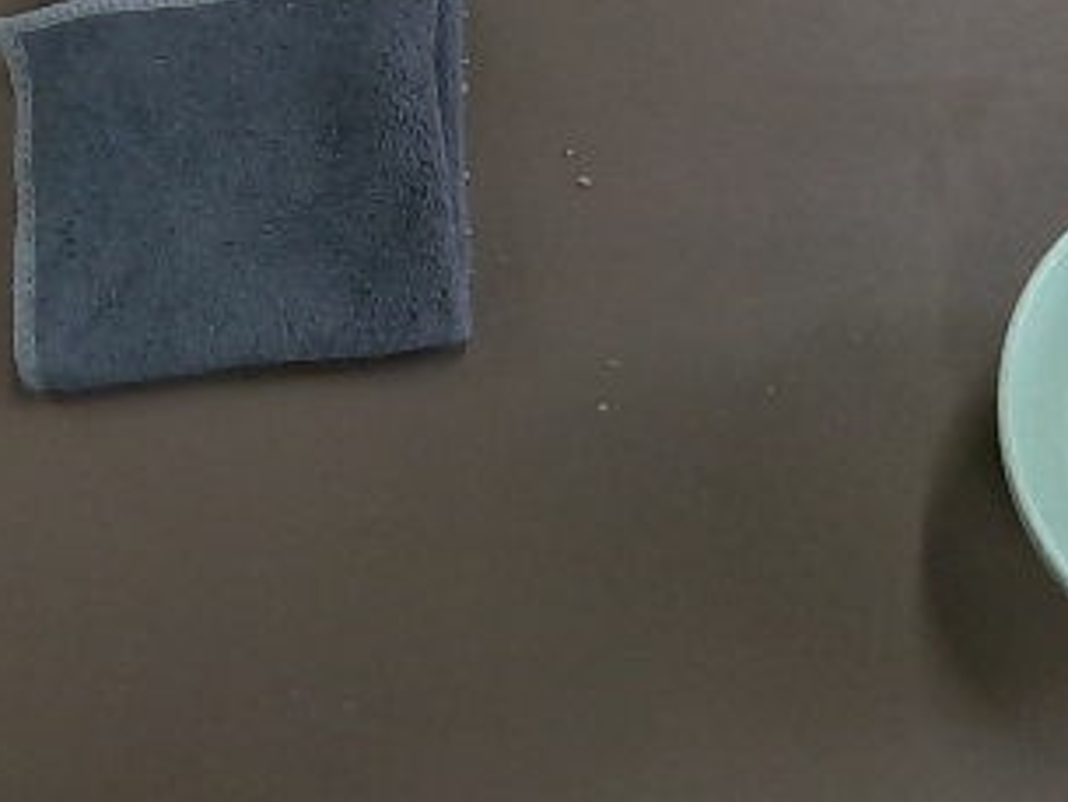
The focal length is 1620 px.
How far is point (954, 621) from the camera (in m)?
0.431
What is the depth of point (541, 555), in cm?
43.3
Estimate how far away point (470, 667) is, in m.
0.422
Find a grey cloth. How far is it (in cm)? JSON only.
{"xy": [236, 141], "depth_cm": 46.3}
